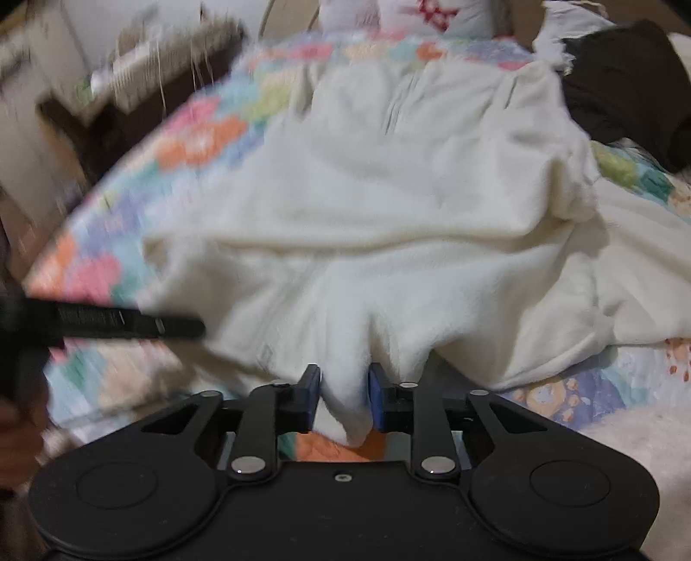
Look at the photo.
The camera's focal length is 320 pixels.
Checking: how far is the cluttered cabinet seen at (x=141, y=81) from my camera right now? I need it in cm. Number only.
81.3
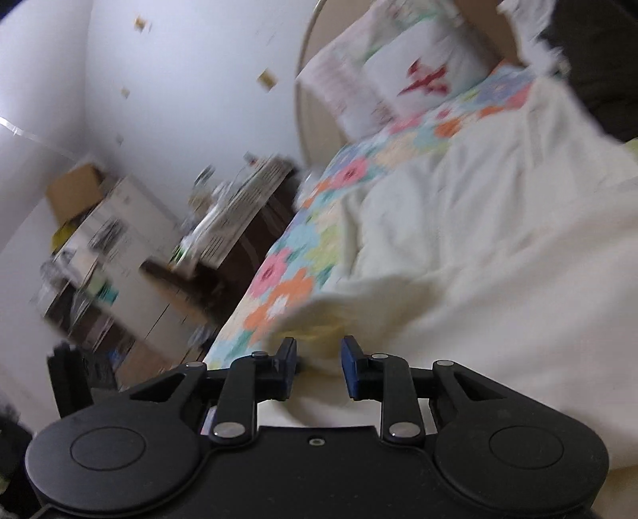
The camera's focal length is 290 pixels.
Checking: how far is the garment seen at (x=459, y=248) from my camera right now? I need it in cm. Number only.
30.1
